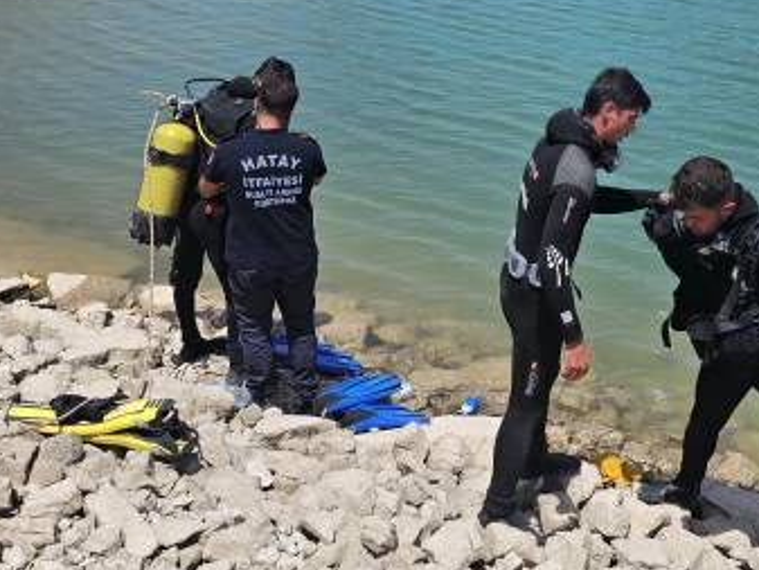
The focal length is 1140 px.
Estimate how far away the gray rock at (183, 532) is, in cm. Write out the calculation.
Endpoints: (154, 530), (205, 525)
True size: about 28.4 cm
Size in the image = sqrt((205 - 154)^2 + (530 - 525)^2) = 51 px
Distance = focal length * true size / size in the image = 1140 * 28.4 / 51 = 634.8 cm
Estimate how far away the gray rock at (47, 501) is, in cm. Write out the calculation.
Endpoints: (20, 515), (81, 492)
True size: about 36.8 cm
Size in the image = sqrt((81 - 20)^2 + (515 - 492)^2) = 65 px
Distance = focal length * true size / size in the image = 1140 * 36.8 / 65 = 645.4 cm
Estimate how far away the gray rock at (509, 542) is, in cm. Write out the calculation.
Endpoints: (484, 540), (538, 544)
True size: about 32.0 cm
Size in the image = sqrt((538 - 484)^2 + (544 - 540)^2) = 54 px
Distance = focal length * true size / size in the image = 1140 * 32.0 / 54 = 675.6 cm
